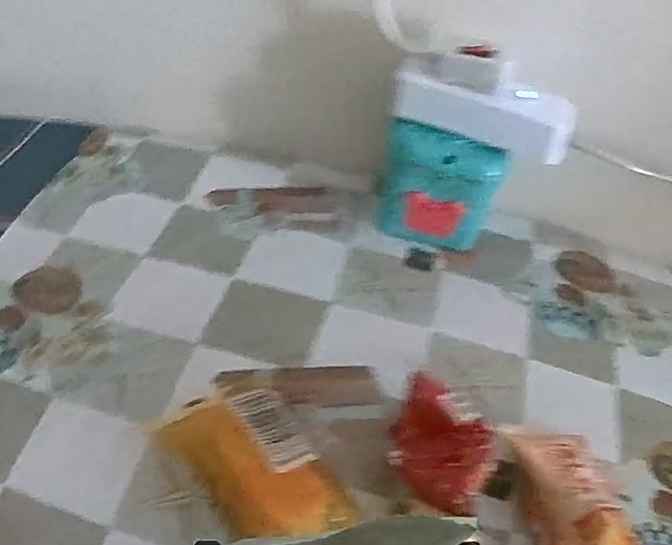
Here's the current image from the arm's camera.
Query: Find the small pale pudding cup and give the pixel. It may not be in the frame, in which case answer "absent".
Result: absent
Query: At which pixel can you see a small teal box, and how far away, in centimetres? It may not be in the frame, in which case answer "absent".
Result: [439, 192], 39.9 centimetres
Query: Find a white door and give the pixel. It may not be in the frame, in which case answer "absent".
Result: absent
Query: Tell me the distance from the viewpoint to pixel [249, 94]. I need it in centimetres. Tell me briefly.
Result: Pixel [249, 94] sits about 47.0 centimetres away.
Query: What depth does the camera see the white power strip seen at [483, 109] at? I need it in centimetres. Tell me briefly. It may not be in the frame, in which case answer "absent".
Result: It's about 36.6 centimetres away.
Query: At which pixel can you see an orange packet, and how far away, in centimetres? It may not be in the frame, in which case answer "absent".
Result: [252, 462], 25.3 centimetres
